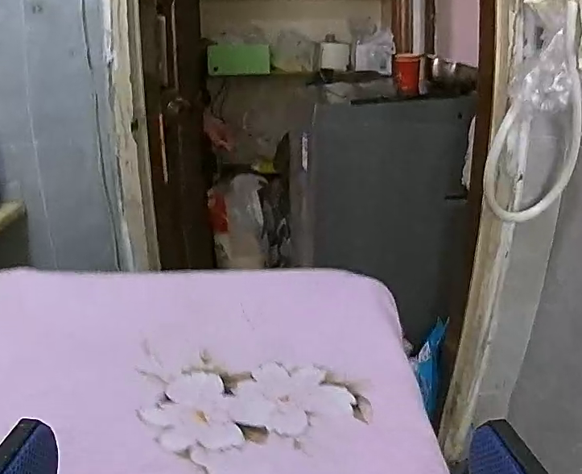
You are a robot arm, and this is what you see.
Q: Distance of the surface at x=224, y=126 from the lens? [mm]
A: 2000 millimeters
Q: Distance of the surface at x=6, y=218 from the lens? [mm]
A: 818 millimeters
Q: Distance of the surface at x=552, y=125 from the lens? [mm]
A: 821 millimeters
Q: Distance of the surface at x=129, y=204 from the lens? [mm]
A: 907 millimeters
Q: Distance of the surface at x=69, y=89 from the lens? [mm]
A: 816 millimeters
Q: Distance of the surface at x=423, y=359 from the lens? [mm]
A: 1288 millimeters
